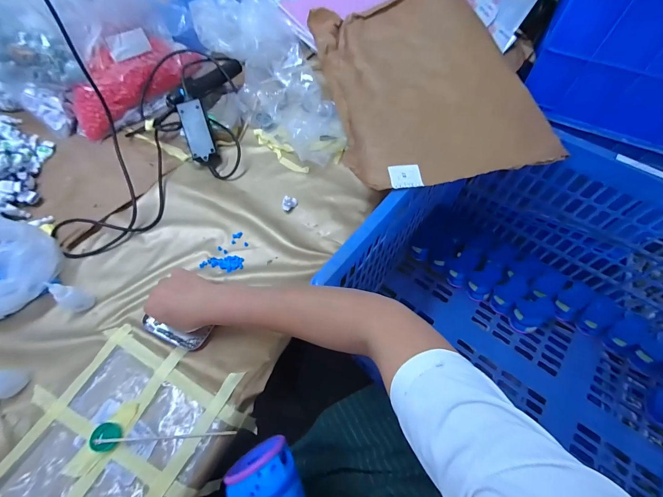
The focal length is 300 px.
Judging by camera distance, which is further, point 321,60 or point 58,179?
point 321,60

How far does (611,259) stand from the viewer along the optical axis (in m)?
0.76

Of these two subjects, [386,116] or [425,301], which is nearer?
[386,116]

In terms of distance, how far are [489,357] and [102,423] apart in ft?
2.79

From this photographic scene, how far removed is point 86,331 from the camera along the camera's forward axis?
1.508 ft

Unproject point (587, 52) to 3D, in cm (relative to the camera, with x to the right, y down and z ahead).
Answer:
(58.6, -45.1, 68.8)

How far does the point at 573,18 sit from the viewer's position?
666mm

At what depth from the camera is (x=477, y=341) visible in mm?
837

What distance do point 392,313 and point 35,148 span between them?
810 millimetres

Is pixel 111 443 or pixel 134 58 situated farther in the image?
pixel 134 58

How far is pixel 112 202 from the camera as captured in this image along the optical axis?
57.4 cm

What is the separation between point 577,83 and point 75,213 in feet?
3.80

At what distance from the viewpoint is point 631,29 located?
2.056 ft

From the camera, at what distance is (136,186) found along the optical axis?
22.22 inches

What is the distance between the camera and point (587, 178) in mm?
659

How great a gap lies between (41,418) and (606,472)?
1111 mm

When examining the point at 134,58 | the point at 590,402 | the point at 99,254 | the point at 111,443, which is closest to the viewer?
the point at 111,443

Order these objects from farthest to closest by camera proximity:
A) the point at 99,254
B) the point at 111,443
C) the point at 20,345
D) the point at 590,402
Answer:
the point at 590,402 > the point at 99,254 > the point at 20,345 > the point at 111,443

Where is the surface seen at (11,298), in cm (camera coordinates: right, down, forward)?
(-47.2, 7.4, 44.2)

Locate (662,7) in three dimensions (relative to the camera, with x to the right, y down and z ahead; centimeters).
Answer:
(64.4, -46.9, 58.4)

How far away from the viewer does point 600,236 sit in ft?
2.44

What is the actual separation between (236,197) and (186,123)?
187mm

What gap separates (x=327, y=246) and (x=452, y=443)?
0.38 m
